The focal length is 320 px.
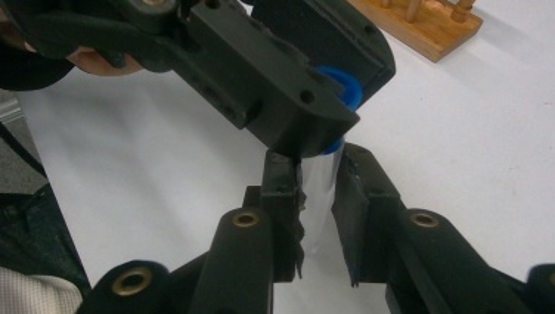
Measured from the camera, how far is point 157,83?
0.278 m

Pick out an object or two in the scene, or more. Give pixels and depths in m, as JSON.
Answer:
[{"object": "cap", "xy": [347, 92], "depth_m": 0.100}]

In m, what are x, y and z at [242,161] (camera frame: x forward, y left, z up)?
(0.236, 0.025, -0.003)

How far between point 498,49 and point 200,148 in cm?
28.8

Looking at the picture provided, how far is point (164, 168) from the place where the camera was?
233 mm

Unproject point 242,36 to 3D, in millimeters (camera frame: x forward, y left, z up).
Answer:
(85, 9, 32)

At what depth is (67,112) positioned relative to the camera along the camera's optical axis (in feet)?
0.863

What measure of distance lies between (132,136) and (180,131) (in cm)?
3.7

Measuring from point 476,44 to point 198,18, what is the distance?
12.15 inches

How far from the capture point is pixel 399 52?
11.59 inches

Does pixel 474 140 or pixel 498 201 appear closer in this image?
pixel 498 201

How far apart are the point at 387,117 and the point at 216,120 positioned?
0.137 meters

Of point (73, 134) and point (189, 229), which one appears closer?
point (189, 229)

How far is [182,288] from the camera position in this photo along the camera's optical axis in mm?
65

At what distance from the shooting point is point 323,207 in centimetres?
10.3

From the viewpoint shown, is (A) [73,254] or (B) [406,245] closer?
(B) [406,245]

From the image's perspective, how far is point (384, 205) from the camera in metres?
0.076

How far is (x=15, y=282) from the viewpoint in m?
0.216
